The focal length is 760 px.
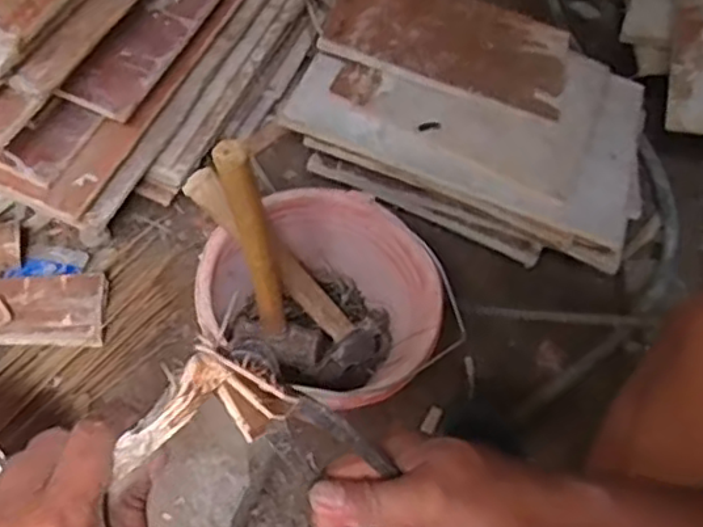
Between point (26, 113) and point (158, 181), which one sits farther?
point (158, 181)

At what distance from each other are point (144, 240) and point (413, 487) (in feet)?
2.357

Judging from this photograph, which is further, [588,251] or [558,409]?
[558,409]

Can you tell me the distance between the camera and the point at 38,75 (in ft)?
2.430

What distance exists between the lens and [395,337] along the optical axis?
85.3cm

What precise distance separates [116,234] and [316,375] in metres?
0.359

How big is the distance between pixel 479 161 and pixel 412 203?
0.327ft

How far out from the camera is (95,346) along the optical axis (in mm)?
846

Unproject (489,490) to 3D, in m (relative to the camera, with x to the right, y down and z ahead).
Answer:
(0.063, 0.105, 0.348)

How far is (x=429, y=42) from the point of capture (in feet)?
3.116

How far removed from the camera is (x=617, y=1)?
1.315m

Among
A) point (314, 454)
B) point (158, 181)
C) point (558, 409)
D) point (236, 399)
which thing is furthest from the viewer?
point (558, 409)

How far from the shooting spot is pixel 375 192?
95.2 centimetres

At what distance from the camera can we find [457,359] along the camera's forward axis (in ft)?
2.993

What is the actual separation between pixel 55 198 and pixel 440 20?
0.524 meters

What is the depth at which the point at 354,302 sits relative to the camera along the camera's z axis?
89.6 cm

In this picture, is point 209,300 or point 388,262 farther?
point 388,262

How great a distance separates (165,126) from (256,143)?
18.4 cm

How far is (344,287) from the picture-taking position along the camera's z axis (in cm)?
90.4

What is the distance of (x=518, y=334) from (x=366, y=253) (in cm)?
27.2

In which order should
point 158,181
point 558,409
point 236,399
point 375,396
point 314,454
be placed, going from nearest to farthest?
point 236,399, point 375,396, point 314,454, point 158,181, point 558,409

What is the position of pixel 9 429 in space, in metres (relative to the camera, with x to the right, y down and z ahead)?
(-0.361, 0.175, 0.775)

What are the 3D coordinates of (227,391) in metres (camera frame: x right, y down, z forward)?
(-0.053, 0.055, 0.319)
